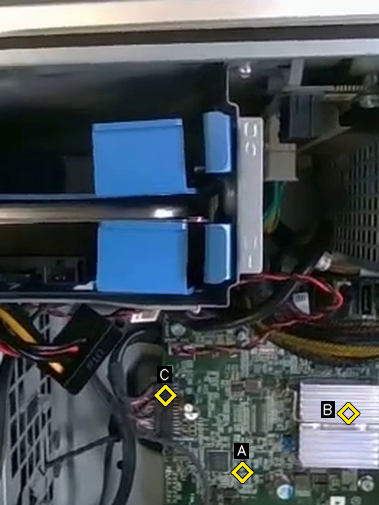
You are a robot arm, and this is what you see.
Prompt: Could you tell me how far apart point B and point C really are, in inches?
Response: 3.7 inches

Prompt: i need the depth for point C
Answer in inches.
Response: 12.0 inches

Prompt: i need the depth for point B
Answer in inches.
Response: 12.0 inches

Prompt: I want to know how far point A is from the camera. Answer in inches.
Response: 12.3 inches

